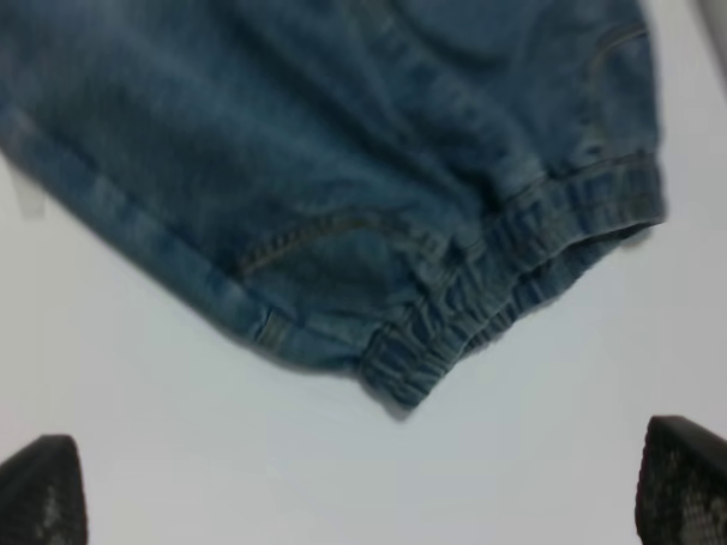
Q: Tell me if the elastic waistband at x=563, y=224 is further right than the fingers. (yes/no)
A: Yes.
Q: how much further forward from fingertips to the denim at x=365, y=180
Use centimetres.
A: Along the tool axis, the denim at x=365, y=180 sits beyond the tool tip by 23.7 cm.
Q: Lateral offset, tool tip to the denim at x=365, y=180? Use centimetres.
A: Relative to the jaws, the side-to-side position of the denim at x=365, y=180 is 1.4 cm to the right.
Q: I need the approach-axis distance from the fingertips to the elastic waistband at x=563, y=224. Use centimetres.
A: Counting only the direction the gripper points, the elastic waistband at x=563, y=224 is ahead of the jaw tips by 29.3 cm.
